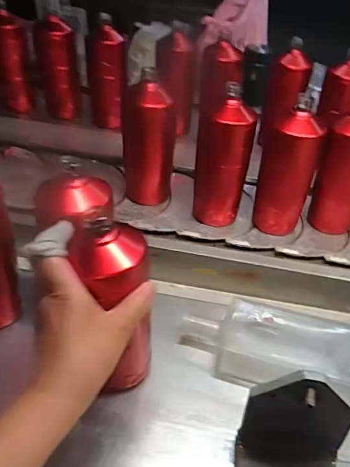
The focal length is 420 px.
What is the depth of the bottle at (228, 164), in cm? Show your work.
Edges: (235, 82), (210, 226)
Real size ≈ 21.9 cm
Size in pixels = √((235 - 210)² + (226 - 82)²) = 146 px
Depth = focal length · real size / size in pixels = 420 · 21.9 / 146 = 63.0 cm
